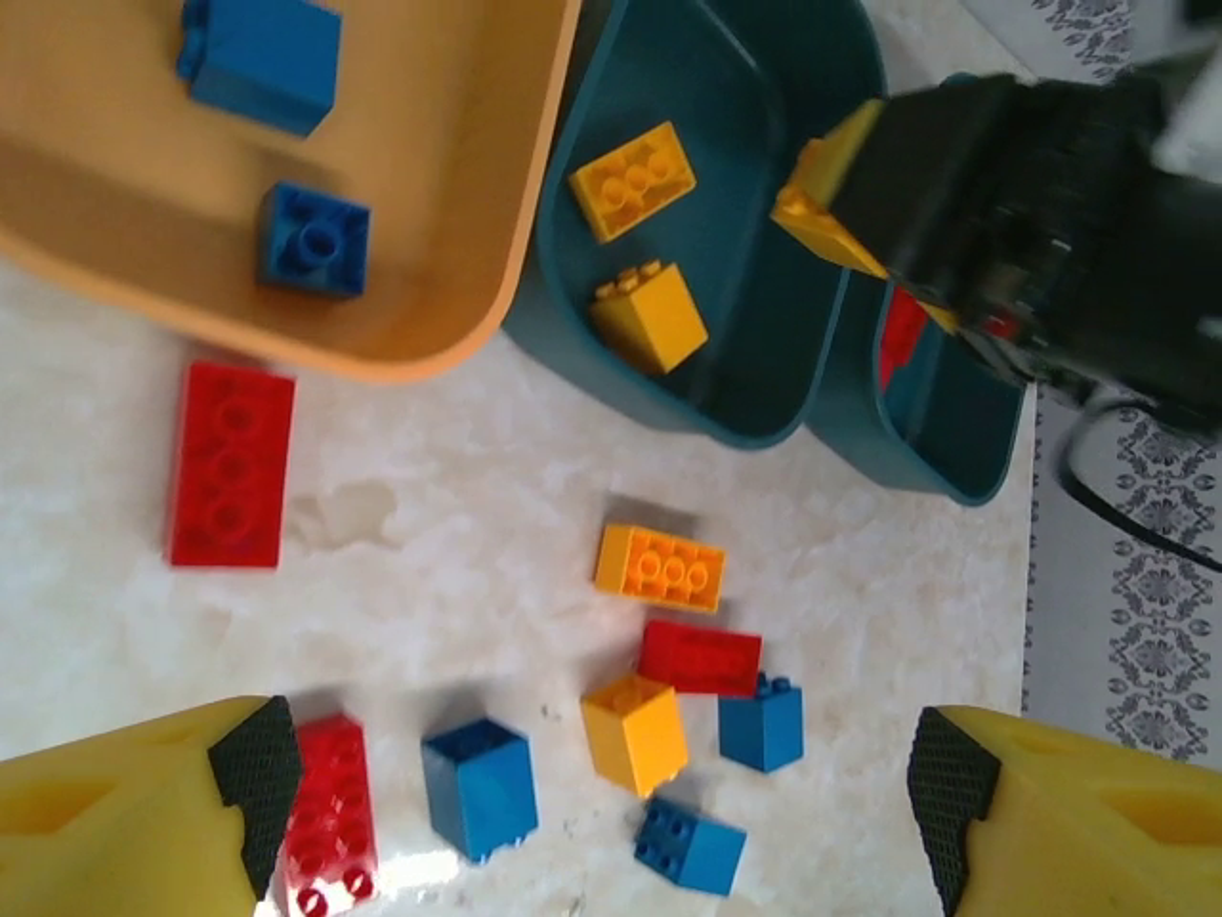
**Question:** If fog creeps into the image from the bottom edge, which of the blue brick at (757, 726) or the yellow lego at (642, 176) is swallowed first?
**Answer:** the blue brick

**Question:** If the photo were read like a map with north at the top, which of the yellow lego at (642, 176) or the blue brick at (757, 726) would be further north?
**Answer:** the yellow lego

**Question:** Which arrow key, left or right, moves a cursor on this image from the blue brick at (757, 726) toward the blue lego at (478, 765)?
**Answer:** left

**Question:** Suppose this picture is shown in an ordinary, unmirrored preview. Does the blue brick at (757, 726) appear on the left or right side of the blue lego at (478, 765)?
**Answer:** right

